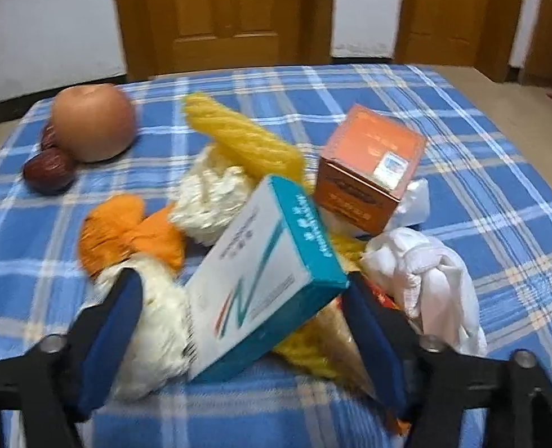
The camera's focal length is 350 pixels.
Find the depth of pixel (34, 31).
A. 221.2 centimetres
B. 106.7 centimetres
B
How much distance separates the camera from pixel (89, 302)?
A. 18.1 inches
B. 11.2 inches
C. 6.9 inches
C
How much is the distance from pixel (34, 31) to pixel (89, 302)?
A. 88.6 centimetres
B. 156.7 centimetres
B
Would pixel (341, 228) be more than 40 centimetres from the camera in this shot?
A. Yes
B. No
B
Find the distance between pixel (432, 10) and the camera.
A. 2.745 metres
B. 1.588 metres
B
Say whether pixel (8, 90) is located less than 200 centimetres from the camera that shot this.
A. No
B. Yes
B
